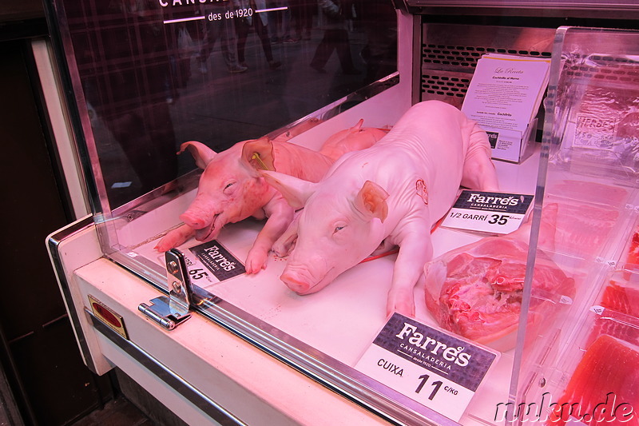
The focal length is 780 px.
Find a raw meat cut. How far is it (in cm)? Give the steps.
Position in the image: (494, 283)
Opposite edges: (429, 308), (553, 262)
Apparent size = sqrt((553 - 429)**2 + (308 - 262)**2) = 132 px
True size ~ 18.6 cm
Depth = focal length * true size / apparent size = 780 * 18.6 / 132 = 109.9 cm
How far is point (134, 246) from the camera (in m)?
1.316
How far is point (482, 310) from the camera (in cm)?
106.5
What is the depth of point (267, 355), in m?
1.058
